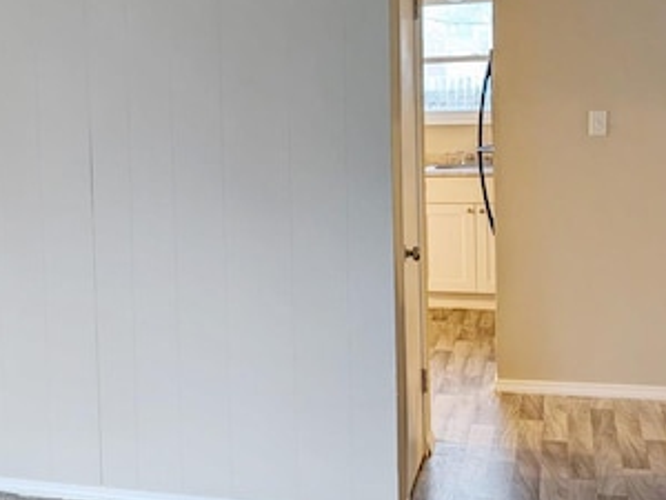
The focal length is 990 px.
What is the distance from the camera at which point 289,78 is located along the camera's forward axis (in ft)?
10.2

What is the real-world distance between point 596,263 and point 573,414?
675 mm

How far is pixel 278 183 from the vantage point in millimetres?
3190

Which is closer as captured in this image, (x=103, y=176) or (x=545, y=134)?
(x=103, y=176)

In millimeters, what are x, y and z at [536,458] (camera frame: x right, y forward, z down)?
(759, 4011, 784)

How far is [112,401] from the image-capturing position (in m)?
3.43

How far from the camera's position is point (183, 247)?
10.8 feet

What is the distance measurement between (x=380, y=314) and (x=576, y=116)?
182cm

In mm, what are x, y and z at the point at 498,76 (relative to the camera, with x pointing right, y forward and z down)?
(738, 4530, -784)

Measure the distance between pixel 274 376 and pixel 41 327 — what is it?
85cm

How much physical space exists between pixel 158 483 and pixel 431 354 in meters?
2.37

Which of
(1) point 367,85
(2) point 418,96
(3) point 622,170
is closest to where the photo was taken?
(1) point 367,85

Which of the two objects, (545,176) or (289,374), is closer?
(289,374)

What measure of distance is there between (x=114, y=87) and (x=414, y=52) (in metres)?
1.10

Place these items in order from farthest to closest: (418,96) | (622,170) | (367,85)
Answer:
1. (622,170)
2. (418,96)
3. (367,85)

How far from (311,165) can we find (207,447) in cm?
102

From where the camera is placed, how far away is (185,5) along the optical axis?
3132 mm

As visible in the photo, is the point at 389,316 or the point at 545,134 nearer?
the point at 389,316

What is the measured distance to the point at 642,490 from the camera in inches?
147

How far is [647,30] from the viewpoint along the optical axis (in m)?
4.42

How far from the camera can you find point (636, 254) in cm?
463

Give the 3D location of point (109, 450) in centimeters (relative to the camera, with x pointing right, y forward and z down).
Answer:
(-78, 346, 69)

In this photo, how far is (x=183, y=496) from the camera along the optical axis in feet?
11.2
